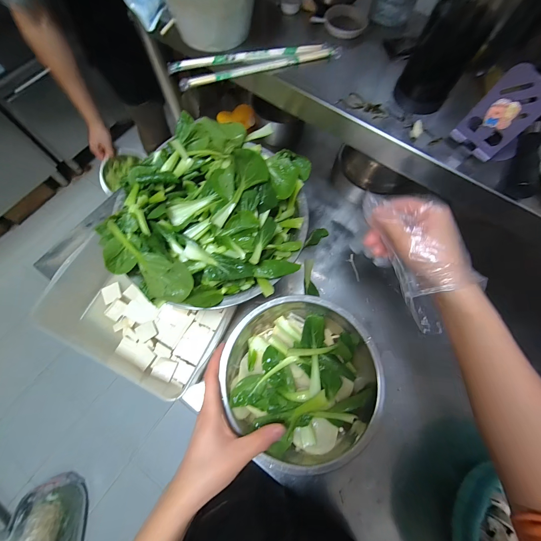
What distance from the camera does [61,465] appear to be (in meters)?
1.11

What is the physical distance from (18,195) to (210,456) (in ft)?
5.95

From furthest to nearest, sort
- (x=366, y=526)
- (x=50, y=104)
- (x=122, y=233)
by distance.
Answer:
(x=50, y=104)
(x=366, y=526)
(x=122, y=233)

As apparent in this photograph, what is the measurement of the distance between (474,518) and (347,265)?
0.44 meters

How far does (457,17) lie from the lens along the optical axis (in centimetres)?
27.2

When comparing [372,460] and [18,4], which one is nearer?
[372,460]

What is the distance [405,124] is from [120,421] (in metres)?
1.49

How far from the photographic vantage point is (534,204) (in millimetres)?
305

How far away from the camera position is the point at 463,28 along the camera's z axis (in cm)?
27.7

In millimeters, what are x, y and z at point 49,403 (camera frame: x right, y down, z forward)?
(-1041, 627, 1201)

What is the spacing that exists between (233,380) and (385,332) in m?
0.36

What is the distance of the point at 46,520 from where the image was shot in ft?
3.00

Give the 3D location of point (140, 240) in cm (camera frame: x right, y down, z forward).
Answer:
(-18.5, -4.3, 36.3)

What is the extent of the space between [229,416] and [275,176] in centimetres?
36.0

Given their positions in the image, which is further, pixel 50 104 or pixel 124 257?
pixel 50 104

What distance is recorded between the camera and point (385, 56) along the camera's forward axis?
411 millimetres

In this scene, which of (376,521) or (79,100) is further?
(79,100)

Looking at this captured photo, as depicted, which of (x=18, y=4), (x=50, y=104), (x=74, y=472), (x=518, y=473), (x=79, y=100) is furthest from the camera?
(x=50, y=104)

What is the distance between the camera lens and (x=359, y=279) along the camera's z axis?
58.1cm

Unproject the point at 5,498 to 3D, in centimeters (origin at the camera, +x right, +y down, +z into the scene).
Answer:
(-110.6, 95.4, 106.4)

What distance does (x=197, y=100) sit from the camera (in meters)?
0.69

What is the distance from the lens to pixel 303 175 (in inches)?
17.49

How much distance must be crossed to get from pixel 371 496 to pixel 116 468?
1145mm
